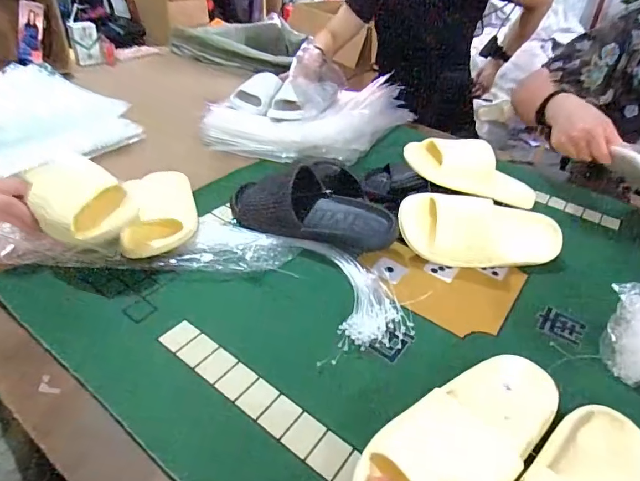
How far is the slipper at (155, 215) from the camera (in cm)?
65.2
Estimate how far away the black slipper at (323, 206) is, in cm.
65.9
